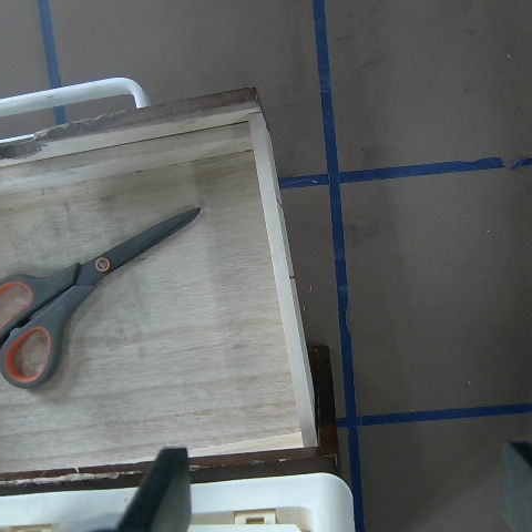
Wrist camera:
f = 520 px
Query: my fingertips and the handle at x=29, y=359, less than 0.7 metres apart?
(A) Yes
(B) No
Result: A
